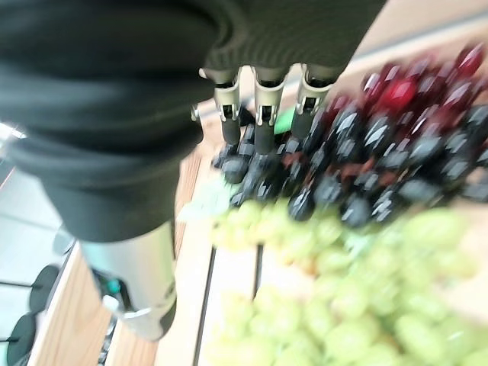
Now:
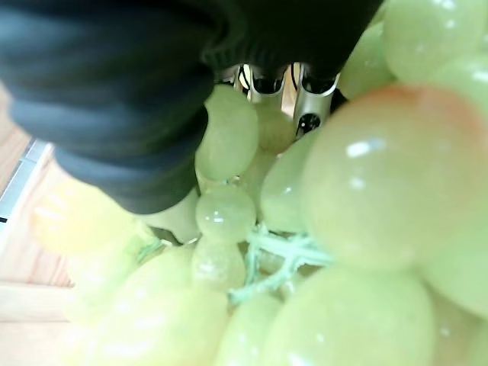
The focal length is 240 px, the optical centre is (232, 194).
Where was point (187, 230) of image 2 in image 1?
out of view
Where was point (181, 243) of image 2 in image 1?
out of view
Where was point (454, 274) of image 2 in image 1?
out of view
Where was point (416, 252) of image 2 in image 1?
out of view
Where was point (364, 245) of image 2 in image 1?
out of view
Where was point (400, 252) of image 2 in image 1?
out of view
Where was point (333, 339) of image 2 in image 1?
out of view
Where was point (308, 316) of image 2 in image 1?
out of view
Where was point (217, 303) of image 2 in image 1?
out of view
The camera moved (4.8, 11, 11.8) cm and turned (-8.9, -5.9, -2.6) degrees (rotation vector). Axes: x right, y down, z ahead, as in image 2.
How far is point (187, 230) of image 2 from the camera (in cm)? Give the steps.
Same point in image 1: out of view, so can't triangulate
Depth by eye: about 9.0 cm
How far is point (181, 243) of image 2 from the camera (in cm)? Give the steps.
Same point in image 1: out of view, so can't triangulate
Depth by eye: about 9.4 cm
